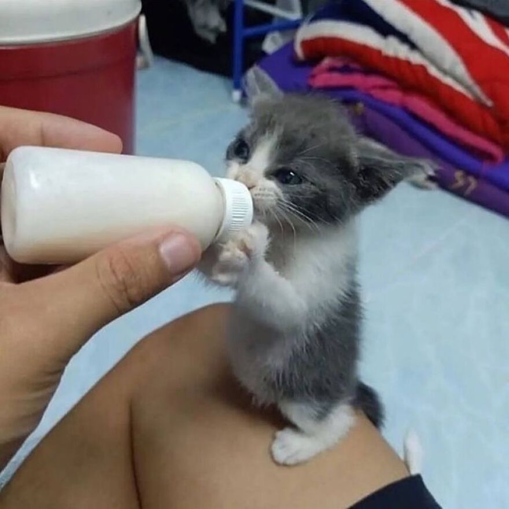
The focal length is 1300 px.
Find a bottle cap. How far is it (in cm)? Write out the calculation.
Location: (234, 208)
Edge pixels: (232, 236), (236, 180)
Span in the image = √((236 − 232)² + (236 − 180)²) = 56 px
Physical span ≈ 2.2 cm
Distance from the camera = focal length × physical span ÷ span in the image = 1300 × 2.2 ÷ 56 = 51.1 cm
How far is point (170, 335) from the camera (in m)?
0.65
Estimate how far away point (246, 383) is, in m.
0.62
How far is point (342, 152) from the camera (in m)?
0.59
